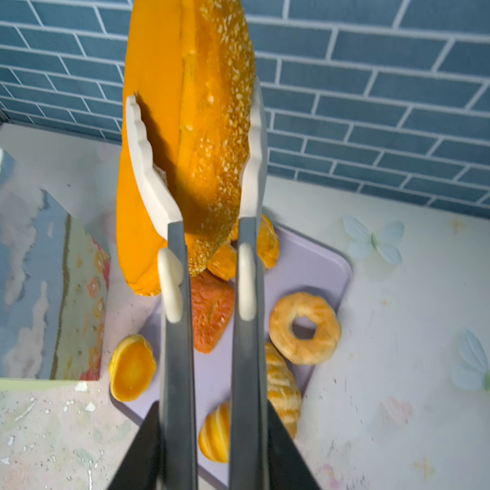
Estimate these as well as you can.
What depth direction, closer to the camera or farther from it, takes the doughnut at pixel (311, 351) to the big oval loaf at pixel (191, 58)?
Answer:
Closer.
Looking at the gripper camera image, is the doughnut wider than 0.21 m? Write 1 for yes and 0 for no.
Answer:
0
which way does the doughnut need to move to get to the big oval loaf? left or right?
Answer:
Left.
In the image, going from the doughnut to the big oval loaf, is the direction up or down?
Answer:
Up.
